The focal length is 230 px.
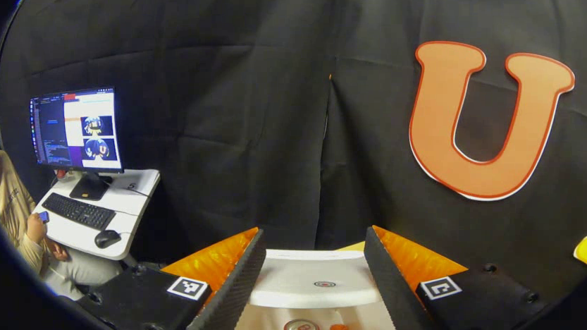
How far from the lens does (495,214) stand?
25.7cm

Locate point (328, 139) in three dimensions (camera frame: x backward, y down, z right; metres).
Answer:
(-0.680, -0.087, 0.108)

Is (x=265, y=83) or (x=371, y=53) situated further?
(x=265, y=83)

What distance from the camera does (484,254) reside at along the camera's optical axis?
0.27m

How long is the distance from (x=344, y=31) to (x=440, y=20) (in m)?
0.29

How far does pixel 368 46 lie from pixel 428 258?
0.55 m

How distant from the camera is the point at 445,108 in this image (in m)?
0.34

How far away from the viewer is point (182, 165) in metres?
0.76

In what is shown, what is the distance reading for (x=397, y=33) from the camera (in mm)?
395

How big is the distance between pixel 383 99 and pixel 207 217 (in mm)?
832

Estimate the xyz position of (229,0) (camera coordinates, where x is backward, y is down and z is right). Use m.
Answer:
(-0.452, -0.507, -0.204)

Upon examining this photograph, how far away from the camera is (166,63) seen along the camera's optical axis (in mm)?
540

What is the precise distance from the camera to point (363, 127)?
0.54 m

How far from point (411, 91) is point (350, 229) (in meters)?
0.55

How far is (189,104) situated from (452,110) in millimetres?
700

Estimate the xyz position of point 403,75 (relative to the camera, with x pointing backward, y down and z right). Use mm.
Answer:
(-416, -222, 240)

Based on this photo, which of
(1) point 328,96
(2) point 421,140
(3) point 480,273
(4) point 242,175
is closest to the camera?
(3) point 480,273

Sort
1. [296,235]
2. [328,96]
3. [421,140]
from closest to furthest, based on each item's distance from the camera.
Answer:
[421,140] < [328,96] < [296,235]

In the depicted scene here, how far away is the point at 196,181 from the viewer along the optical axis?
798 mm

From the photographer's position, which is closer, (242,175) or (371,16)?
(371,16)

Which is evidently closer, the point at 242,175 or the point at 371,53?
the point at 371,53

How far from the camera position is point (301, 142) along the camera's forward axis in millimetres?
694

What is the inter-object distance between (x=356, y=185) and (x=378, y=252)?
55.0cm
